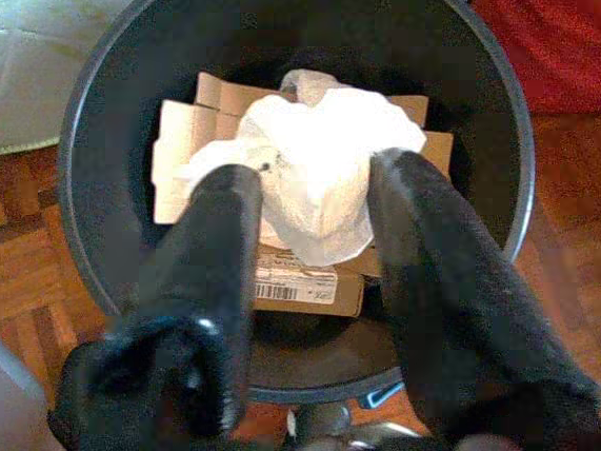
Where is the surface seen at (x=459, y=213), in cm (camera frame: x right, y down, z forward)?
(2.5, -0.2, 6.6)

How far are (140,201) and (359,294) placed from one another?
19.9cm

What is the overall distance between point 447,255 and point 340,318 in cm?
32.8

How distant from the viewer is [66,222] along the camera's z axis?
0.271 metres

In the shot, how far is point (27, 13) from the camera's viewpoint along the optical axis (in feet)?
1.142

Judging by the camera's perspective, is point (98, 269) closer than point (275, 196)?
No

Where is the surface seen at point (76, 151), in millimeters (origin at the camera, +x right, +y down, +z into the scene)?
(-144, -48, 273)

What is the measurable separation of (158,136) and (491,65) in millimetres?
251

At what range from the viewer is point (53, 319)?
1.899 ft

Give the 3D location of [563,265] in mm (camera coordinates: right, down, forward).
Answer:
(346, 52, 548)

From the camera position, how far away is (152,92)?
0.316 m

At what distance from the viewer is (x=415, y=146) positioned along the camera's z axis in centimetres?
10.3

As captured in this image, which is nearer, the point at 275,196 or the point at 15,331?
the point at 275,196

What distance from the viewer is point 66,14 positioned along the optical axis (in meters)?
0.361

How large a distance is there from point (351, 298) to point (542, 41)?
31.5 centimetres

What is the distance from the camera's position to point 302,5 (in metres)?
0.308

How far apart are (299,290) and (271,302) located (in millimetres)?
28

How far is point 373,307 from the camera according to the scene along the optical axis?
372mm

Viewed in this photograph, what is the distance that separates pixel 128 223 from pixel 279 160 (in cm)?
25.6

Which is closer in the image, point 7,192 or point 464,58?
point 464,58

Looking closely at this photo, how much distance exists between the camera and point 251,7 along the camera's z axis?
1.000 feet

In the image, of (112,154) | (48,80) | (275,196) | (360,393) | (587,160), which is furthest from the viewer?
(587,160)

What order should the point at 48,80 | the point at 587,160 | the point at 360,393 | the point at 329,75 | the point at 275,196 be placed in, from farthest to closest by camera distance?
the point at 587,160
the point at 48,80
the point at 329,75
the point at 360,393
the point at 275,196
